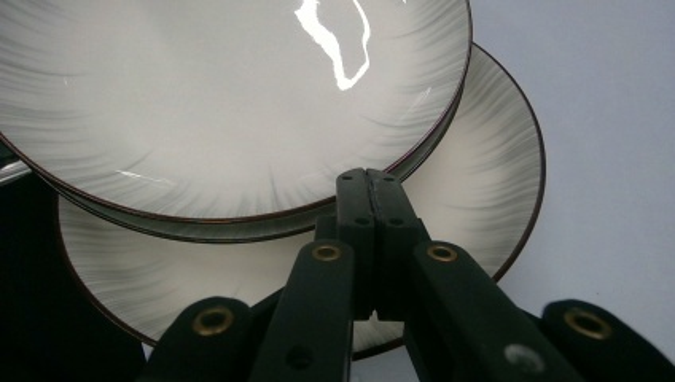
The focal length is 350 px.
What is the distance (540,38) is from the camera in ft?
0.703

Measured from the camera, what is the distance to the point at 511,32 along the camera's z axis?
219 mm

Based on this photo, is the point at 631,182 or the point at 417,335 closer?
the point at 417,335

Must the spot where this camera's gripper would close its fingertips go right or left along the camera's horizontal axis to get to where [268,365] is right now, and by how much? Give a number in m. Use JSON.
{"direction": "left", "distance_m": 0.018}

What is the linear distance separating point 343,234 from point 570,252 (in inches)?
4.15

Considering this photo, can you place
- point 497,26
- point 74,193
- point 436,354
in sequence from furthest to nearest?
point 497,26 → point 74,193 → point 436,354

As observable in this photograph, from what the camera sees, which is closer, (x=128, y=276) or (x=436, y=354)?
(x=436, y=354)

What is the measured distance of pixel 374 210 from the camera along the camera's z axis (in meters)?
0.086

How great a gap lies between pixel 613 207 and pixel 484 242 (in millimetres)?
71

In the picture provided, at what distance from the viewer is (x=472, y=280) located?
6.3 centimetres

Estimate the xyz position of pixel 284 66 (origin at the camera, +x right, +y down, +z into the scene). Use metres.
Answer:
(-0.027, -0.064, 0.177)

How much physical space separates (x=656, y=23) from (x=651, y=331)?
0.209 meters

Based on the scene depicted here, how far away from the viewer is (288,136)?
16.7 cm

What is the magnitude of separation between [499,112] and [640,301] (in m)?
0.088

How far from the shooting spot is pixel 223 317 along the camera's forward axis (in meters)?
0.059

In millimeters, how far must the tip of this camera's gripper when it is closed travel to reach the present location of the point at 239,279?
54

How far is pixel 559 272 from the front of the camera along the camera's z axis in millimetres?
128

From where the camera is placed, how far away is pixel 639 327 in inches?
4.60

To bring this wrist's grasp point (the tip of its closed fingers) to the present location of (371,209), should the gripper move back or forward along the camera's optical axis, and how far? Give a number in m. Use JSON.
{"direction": "back", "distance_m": 0.026}

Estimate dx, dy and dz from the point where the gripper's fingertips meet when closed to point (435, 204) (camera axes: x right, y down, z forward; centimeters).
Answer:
(3.2, -0.1, 3.3)

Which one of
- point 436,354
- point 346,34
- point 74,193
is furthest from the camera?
point 346,34

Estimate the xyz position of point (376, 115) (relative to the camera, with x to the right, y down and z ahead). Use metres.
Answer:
(0.019, -0.036, 0.166)

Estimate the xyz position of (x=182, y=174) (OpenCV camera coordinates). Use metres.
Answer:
(-0.069, -0.007, 0.153)

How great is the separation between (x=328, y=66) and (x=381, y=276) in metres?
0.132

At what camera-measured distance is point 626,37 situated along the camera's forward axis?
0.212 meters

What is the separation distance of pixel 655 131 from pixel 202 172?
216 mm
